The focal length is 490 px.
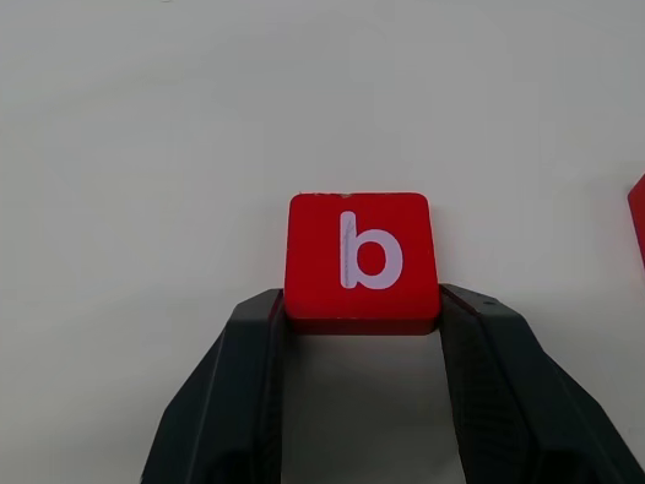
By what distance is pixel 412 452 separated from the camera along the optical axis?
9.4 cm

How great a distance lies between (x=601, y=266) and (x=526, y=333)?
0.179ft

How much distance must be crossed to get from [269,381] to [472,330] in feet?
0.11

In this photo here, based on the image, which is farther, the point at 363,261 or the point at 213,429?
the point at 363,261

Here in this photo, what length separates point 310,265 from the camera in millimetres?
95

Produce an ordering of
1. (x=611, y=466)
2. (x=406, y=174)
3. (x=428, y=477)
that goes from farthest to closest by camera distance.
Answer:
(x=406, y=174) > (x=428, y=477) > (x=611, y=466)

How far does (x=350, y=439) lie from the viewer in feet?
0.31

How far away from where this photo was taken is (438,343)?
4.23 inches

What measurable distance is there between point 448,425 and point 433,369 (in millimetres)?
12

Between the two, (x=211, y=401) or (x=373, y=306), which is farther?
(x=373, y=306)

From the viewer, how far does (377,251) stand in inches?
3.78

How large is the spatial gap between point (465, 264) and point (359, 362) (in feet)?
0.11

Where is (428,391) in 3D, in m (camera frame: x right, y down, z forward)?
(0.022, 0.032, 0.102)

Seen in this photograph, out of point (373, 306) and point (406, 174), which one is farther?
point (406, 174)

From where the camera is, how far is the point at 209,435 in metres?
0.06

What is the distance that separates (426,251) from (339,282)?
1.8cm

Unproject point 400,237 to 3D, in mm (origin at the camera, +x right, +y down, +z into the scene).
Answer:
(16, -1, 98)

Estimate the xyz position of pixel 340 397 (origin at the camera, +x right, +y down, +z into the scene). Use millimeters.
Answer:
(4, 33, 101)

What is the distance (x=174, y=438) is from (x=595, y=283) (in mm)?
99

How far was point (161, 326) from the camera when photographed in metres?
0.11

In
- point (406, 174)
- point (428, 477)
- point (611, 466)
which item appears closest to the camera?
point (611, 466)

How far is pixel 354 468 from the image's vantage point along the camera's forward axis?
9.2cm

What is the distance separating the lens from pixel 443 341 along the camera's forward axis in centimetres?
9.3
